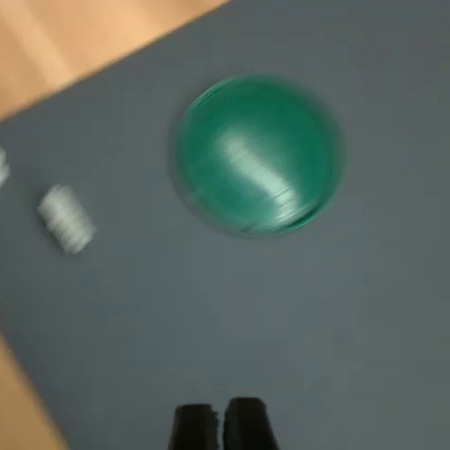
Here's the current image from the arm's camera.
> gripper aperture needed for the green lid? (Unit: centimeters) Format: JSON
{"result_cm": 9.3}
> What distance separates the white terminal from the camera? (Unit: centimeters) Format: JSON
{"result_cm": 27.0}
